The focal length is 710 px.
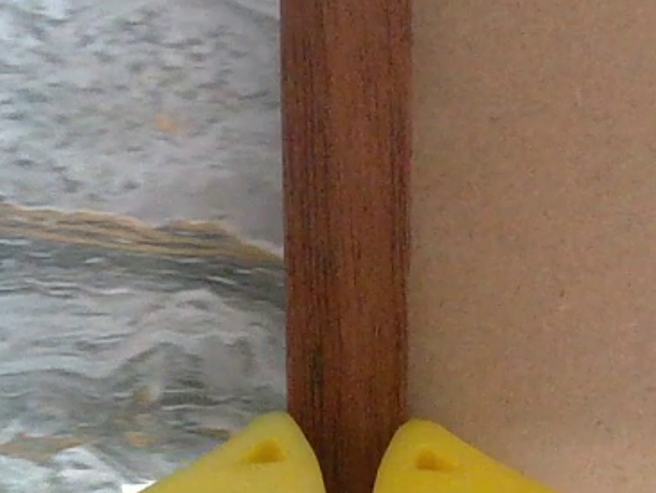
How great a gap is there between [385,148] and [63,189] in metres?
0.047

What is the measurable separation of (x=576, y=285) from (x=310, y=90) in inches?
1.83

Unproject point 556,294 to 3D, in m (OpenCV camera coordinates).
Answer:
(0.032, 0.007, 0.099)

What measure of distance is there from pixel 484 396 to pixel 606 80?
0.155 ft

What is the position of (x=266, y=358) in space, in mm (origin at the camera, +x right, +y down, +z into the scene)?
(-9, 16, 105)

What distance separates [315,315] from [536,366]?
0.035 m

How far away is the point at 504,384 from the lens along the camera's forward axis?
102mm

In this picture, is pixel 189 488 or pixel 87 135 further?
pixel 87 135

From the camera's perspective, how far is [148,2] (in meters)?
0.093

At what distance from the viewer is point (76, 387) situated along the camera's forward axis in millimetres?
106

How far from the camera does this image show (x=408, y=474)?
0.077 m

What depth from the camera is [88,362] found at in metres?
0.105

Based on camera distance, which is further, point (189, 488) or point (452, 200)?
point (452, 200)

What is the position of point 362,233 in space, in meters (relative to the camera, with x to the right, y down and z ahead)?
(0.004, -0.002, 0.087)

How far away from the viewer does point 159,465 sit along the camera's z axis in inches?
4.29

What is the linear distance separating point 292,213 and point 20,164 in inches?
1.61

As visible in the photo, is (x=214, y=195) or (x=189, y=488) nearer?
(x=189, y=488)

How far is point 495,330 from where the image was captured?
0.100 metres

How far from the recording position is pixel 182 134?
9.7cm

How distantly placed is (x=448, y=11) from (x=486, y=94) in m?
0.012

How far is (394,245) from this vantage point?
0.088 m
